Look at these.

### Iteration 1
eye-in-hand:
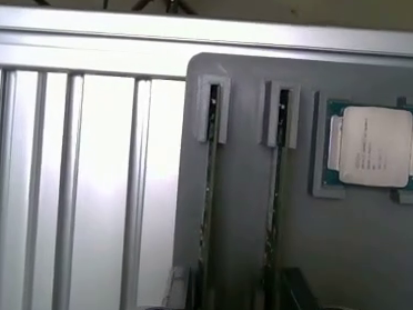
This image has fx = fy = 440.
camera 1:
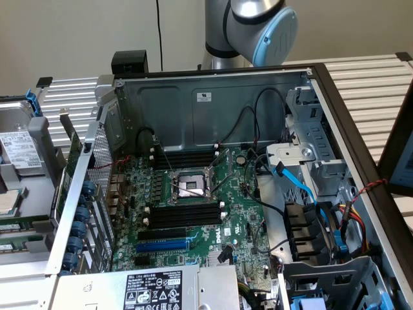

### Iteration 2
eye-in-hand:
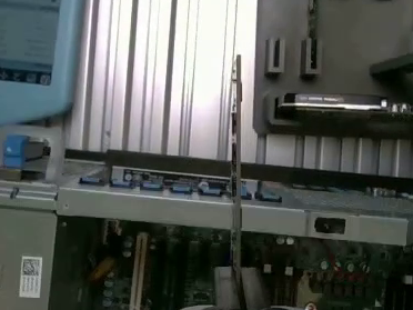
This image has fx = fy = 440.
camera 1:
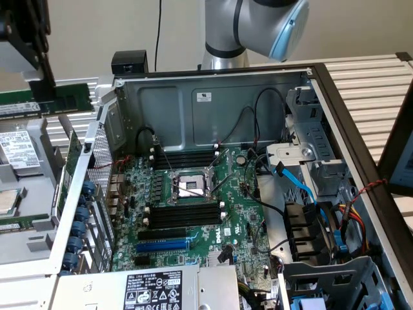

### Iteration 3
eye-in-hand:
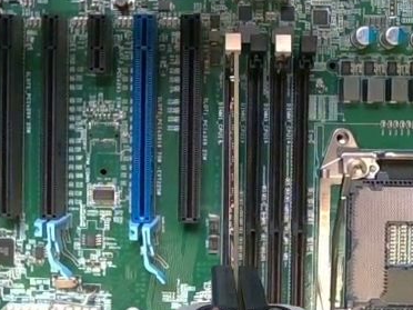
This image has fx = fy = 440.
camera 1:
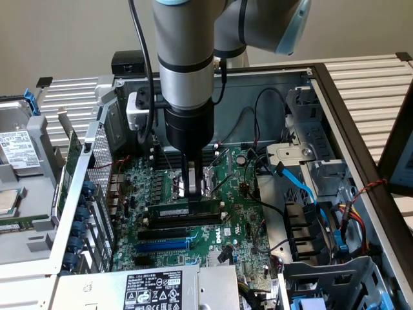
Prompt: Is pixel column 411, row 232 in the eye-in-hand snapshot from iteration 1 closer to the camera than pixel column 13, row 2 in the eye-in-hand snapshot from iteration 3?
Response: no

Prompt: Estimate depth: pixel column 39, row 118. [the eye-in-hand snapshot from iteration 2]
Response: around 15.8 inches

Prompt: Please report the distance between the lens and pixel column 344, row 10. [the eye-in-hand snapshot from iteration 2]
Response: around 17.0 inches

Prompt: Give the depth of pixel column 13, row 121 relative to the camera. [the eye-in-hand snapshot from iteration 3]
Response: around 7.6 inches

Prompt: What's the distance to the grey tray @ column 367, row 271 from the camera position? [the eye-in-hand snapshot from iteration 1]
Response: around 9.9 inches

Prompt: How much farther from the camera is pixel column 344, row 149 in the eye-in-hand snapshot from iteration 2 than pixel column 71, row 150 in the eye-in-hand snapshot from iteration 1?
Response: 7.7 inches

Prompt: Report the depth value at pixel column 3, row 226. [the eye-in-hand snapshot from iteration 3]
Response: around 8.0 inches

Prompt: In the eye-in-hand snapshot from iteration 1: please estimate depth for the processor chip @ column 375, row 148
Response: around 9.2 inches

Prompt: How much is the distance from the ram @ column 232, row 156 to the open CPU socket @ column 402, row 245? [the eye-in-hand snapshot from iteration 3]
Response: around 3.4 inches

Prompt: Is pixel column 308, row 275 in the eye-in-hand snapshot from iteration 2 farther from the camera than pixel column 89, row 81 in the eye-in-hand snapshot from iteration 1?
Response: yes

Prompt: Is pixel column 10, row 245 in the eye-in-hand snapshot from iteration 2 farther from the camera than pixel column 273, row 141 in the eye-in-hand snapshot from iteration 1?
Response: yes

